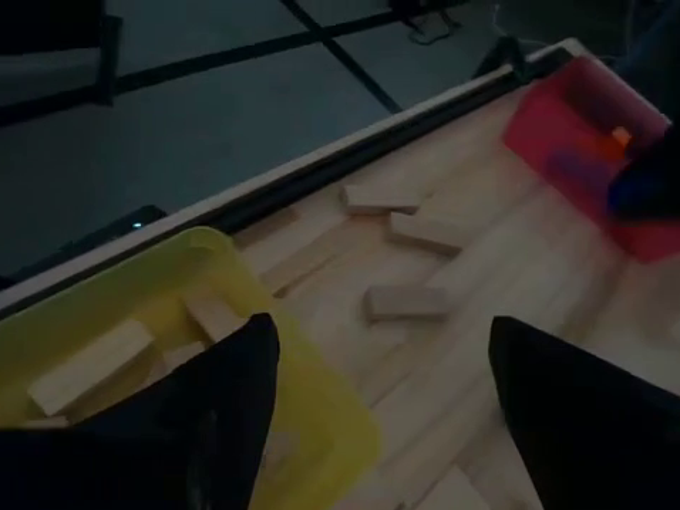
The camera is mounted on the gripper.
What's the actual width across the plank located at (71, 381)? Round it. Answer in a sentence. Answer: I'd say 1 inch.
